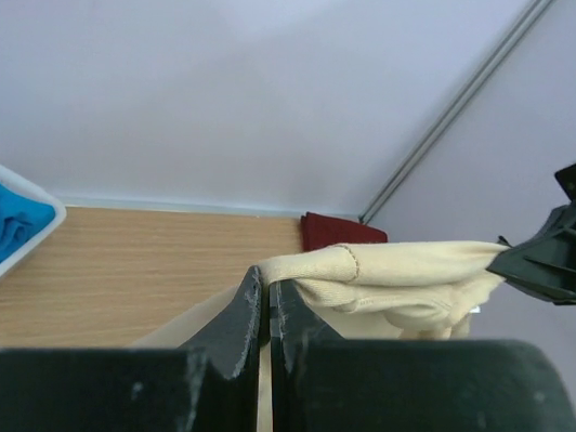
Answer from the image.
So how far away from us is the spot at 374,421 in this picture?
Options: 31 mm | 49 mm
31 mm
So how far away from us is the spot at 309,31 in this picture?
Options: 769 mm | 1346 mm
769 mm
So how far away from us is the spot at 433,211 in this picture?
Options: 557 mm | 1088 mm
1088 mm
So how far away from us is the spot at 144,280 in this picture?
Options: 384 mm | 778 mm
778 mm
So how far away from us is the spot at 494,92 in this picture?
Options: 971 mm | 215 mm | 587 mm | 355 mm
971 mm
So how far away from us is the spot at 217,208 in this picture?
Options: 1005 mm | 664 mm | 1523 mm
1005 mm
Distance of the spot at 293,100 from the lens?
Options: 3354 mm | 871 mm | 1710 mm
871 mm
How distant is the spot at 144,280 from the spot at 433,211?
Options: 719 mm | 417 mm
719 mm
